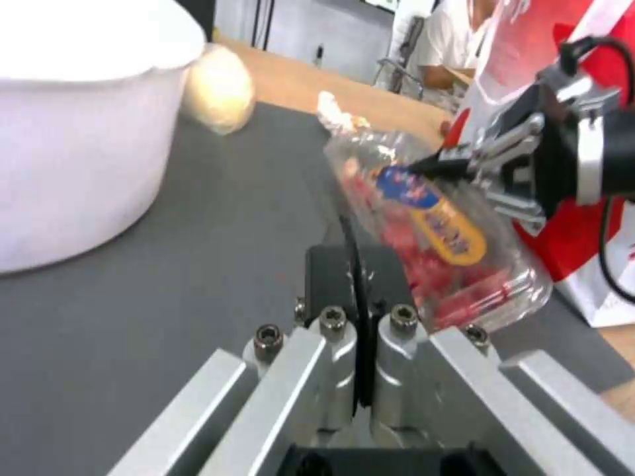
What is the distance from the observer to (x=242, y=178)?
300 millimetres

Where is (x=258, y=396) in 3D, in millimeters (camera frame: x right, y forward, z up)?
(-13, 70, -26)

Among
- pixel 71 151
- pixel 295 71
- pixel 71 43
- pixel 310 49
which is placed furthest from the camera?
pixel 310 49

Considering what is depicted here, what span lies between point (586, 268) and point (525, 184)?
0.150m

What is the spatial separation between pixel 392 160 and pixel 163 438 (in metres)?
0.286

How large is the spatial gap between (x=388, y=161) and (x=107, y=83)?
239mm

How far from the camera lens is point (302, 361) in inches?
3.10

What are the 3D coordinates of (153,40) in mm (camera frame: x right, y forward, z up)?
(-124, 244, 115)

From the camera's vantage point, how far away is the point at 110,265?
0.617 ft

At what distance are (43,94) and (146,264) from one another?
0.092 metres

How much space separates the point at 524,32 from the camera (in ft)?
1.194

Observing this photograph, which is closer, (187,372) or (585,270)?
(187,372)

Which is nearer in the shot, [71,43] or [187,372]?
[187,372]

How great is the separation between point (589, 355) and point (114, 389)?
1.244ft

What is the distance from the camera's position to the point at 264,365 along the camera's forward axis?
0.299 ft

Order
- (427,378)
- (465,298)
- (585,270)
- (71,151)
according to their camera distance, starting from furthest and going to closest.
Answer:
(585,270)
(465,298)
(71,151)
(427,378)

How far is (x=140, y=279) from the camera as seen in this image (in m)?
0.189

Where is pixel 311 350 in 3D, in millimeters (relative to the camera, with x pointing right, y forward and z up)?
(-1, 83, -21)

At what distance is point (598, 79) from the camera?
0.300 meters

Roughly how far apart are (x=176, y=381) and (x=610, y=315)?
0.418 meters

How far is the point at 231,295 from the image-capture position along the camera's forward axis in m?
0.204

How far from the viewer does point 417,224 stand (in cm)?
26.4

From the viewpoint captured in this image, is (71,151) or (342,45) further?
(342,45)
